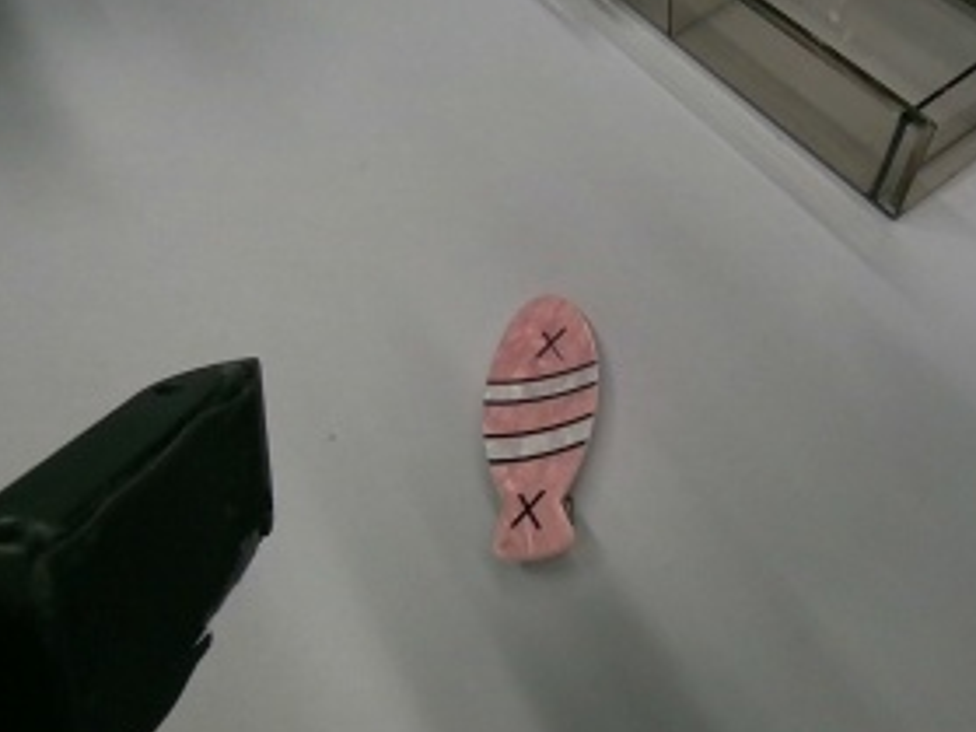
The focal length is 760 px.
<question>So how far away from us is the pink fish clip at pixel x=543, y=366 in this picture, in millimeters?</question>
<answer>around 157 millimeters</answer>
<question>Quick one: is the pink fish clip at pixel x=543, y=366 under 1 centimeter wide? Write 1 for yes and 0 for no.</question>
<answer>0</answer>
